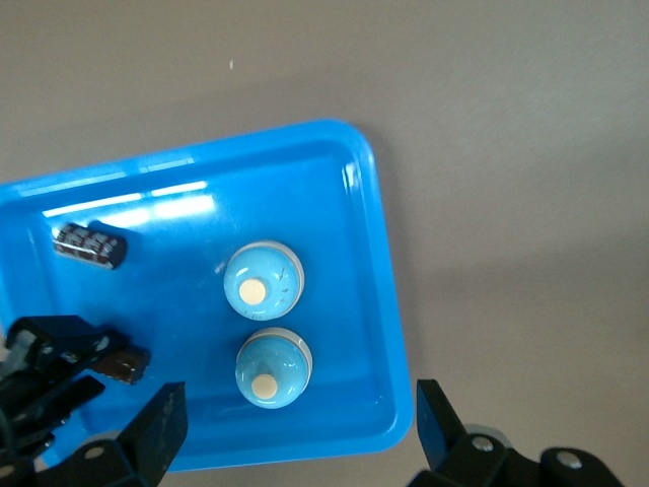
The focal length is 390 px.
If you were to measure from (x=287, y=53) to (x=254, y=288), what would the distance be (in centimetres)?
18.5

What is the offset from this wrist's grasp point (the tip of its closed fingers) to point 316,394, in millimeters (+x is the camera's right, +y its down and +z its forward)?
(2, 71, 180)

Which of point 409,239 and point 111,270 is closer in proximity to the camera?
point 409,239

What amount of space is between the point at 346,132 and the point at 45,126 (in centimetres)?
26.3

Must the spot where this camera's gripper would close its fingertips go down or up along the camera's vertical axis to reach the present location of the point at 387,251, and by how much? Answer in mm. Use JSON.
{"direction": "up", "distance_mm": 55}

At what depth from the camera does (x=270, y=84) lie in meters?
0.311

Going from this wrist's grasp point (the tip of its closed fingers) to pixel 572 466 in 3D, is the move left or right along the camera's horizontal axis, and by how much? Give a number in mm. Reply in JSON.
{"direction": "right", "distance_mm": 69}

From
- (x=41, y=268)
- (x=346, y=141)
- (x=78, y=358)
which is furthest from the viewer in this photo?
(x=41, y=268)

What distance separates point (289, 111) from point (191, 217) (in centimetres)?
12.1

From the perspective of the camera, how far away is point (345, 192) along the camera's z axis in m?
0.315

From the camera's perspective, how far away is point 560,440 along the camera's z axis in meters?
0.331

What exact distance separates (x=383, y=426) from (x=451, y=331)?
9.5 cm

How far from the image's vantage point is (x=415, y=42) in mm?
297

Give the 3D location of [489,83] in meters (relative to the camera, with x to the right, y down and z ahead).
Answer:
(0.123, -0.122, 0.296)

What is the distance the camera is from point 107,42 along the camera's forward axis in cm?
31.9

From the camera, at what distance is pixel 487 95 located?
297mm

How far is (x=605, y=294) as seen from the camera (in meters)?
0.310

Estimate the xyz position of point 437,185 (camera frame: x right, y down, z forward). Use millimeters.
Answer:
(87, -47, 310)

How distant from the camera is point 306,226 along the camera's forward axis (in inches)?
12.68

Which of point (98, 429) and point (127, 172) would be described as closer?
point (127, 172)

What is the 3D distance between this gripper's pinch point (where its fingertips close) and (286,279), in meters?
0.140

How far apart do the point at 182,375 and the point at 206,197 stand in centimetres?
16.4

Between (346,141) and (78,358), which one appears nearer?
(346,141)

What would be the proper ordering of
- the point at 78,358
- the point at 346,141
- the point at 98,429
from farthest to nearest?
the point at 98,429 → the point at 78,358 → the point at 346,141

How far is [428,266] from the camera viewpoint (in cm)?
32.0

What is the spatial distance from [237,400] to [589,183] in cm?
34.3

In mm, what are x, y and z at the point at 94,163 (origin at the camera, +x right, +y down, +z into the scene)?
(-200, -70, 335)
